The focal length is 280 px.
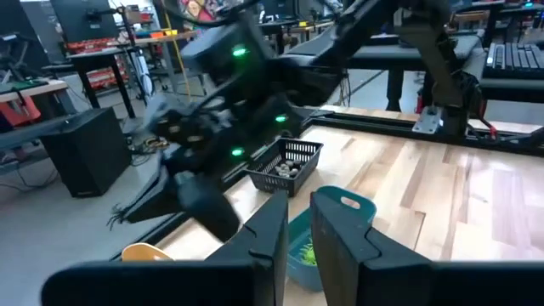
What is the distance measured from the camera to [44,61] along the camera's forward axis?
9.191 feet

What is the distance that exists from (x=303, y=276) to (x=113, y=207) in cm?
207.3

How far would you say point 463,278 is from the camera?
1.38 inches

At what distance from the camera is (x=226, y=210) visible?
237mm

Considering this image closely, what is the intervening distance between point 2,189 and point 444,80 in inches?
132.64

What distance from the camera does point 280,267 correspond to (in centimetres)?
6.8

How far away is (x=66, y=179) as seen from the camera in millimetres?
2106

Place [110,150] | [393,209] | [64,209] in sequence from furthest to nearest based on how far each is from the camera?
[110,150] → [64,209] → [393,209]

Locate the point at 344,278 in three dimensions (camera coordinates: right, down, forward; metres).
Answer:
(0.018, 0.031, 0.070)

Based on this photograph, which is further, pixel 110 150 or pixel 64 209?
pixel 110 150

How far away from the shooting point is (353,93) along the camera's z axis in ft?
12.05

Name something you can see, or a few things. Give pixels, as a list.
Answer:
- black mesh basket (286, 163)

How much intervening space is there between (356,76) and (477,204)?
411.6cm

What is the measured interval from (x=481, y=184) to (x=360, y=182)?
8.36 inches

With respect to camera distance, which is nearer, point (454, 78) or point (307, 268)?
point (307, 268)

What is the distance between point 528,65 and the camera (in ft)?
2.63

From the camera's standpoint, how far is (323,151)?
26.68 inches

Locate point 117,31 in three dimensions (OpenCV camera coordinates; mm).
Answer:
(-1786, -1408, 3107)
